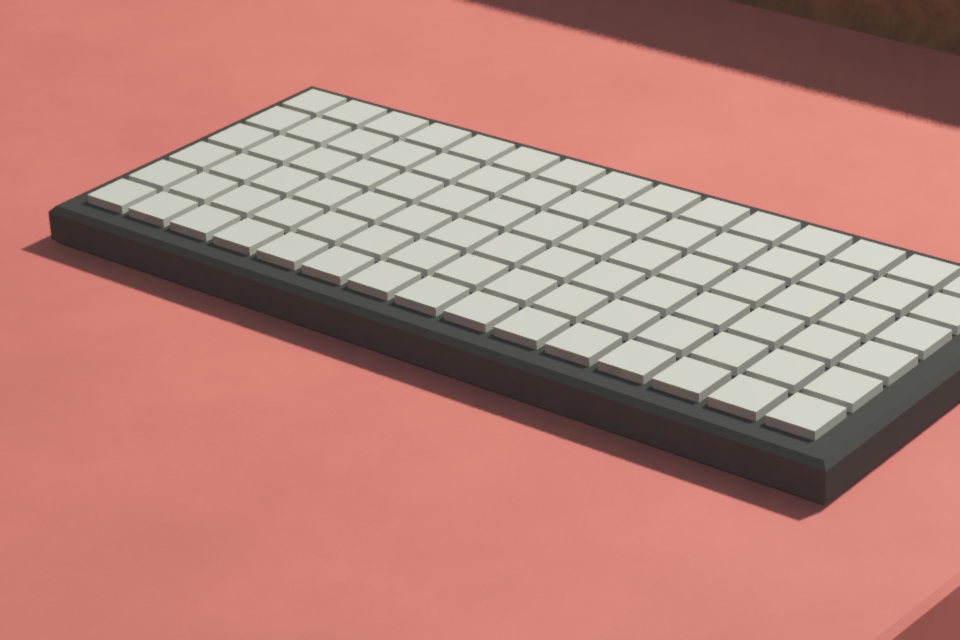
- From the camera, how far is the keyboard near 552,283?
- 82.0 cm
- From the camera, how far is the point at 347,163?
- 91.0 cm
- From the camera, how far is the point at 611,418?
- 76.6 cm
